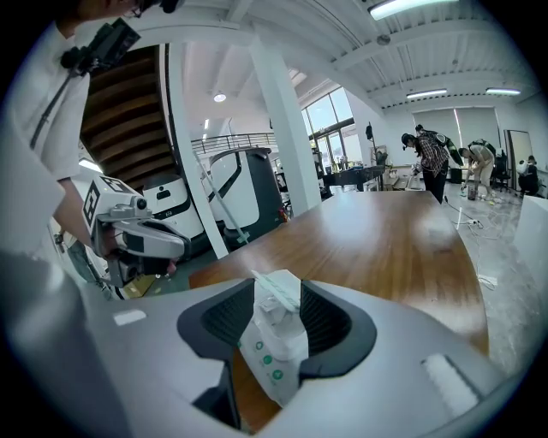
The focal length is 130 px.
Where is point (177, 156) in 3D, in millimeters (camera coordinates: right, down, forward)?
(-1850, -1171, 1973)

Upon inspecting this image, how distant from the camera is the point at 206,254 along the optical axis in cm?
149.6

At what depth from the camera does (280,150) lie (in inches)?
45.78

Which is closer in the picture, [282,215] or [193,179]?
[193,179]

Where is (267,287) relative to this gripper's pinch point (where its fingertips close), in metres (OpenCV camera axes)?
(-0.005, 0.054, 0.078)

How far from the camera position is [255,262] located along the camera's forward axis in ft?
1.137

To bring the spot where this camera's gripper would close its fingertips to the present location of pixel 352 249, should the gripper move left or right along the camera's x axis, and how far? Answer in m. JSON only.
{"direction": "right", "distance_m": 0.194}

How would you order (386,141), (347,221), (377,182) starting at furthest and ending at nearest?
(386,141) > (377,182) > (347,221)

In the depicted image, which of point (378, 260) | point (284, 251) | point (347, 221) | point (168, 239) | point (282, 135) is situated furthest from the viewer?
point (282, 135)

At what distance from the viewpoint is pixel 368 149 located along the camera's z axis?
14.268 ft

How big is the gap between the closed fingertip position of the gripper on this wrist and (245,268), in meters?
0.251

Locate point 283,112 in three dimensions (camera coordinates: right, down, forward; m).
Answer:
(0.075, -0.920, 0.944)

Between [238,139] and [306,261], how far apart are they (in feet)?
24.964

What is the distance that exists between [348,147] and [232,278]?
7.030 meters

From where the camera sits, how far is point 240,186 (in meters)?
1.284

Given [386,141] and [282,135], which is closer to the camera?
[282,135]

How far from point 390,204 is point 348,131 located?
6.631m

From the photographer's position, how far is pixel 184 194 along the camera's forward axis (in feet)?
4.653

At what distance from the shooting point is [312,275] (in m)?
0.244

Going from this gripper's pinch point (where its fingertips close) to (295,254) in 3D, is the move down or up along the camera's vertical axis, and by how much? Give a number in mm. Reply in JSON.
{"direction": "down", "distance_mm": 46}

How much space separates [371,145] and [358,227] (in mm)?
6115

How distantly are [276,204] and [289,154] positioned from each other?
57.6 centimetres

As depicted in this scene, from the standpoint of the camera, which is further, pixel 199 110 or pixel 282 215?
pixel 199 110

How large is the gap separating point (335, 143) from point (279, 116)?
20.140 feet

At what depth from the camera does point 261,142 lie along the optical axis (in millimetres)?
6820

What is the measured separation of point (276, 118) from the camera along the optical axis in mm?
1039

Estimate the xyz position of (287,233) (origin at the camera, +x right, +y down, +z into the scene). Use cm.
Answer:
(4.5, 5.8, 47.8)
